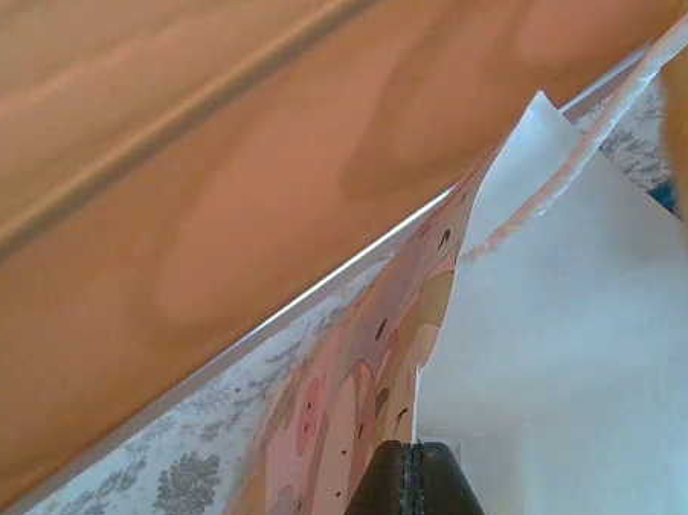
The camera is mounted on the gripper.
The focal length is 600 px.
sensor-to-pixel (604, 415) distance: 28.0 cm
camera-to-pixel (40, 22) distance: 39.3 cm
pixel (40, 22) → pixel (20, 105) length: 5.6 cm
